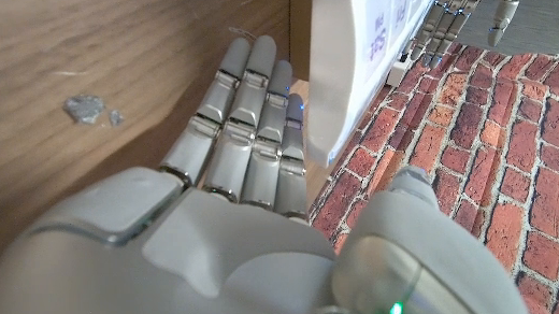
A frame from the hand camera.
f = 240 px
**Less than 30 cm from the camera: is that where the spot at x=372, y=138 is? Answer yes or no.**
no

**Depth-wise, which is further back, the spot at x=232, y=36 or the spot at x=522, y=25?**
the spot at x=522, y=25

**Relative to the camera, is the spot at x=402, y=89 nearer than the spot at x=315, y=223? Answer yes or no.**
no

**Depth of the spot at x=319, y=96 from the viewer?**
about 12.6 cm

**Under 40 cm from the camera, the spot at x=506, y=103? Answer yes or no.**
no

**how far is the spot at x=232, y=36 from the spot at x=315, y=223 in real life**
about 49.2 cm

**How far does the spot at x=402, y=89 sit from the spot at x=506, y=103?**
about 30.3 cm

